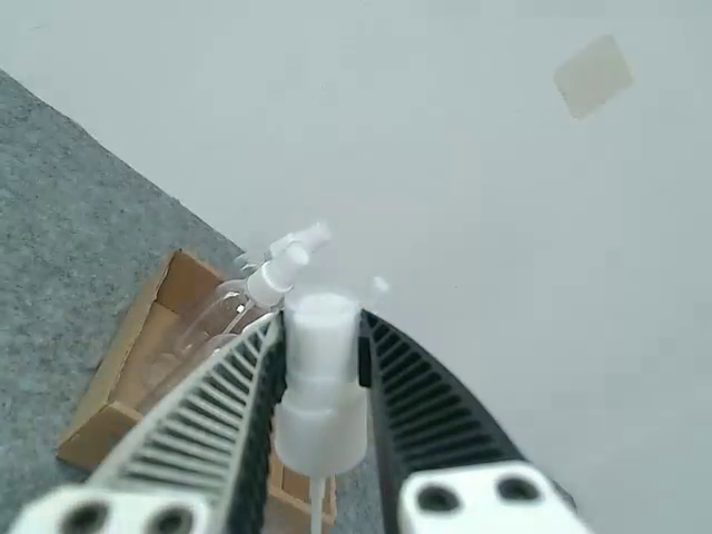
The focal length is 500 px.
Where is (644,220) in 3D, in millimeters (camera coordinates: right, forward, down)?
(287, 500, -51)

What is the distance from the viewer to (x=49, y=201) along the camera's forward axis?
0.361 meters

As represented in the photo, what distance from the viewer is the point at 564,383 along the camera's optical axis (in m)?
0.619

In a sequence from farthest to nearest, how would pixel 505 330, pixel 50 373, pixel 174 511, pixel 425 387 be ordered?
pixel 505 330 > pixel 50 373 > pixel 425 387 > pixel 174 511

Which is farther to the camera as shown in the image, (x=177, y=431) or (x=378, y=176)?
(x=378, y=176)

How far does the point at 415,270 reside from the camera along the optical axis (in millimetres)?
545

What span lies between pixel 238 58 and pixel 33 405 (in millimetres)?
312

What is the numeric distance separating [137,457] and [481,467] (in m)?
0.057

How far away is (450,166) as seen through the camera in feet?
1.569

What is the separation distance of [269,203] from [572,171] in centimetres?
29.3

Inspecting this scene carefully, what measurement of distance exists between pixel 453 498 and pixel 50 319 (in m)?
0.293

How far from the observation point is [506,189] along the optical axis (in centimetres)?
48.9

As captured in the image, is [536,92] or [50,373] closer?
[50,373]

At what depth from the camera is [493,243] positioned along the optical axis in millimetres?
523

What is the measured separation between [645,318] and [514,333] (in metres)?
0.143

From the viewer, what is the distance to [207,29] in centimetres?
41.9

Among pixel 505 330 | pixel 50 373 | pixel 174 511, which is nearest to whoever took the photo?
pixel 174 511

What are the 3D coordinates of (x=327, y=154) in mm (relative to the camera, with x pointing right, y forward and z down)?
(-26, 475, -111)

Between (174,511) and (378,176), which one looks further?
(378,176)

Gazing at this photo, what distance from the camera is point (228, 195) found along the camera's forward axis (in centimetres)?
49.6

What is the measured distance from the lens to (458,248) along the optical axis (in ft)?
1.731

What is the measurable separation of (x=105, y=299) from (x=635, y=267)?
500 mm

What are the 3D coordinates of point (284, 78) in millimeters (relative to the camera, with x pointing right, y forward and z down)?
(-62, 439, -168)
